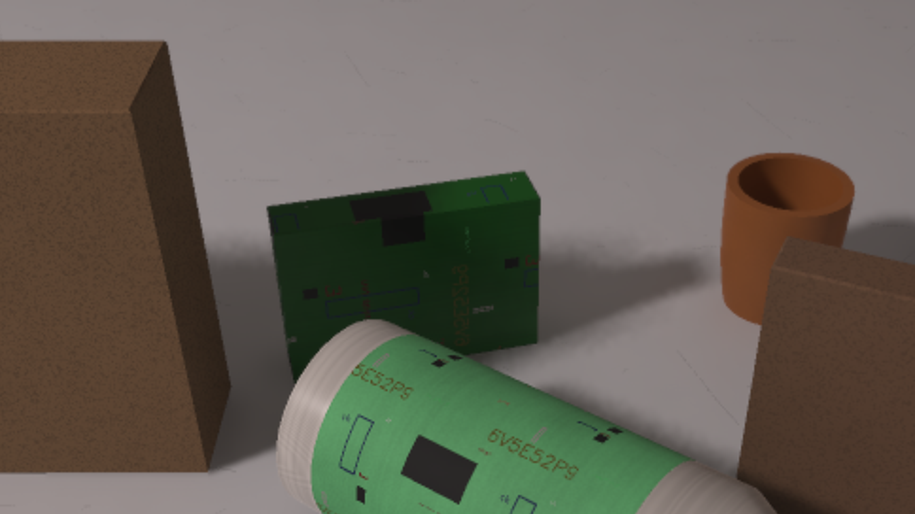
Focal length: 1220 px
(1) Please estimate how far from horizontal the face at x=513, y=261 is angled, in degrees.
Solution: 90
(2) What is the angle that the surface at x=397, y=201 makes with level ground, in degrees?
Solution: 0
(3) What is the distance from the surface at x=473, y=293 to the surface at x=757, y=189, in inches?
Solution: 5.2
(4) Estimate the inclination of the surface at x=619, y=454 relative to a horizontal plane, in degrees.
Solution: 7
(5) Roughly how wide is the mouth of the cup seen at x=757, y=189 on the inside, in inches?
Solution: 1.6
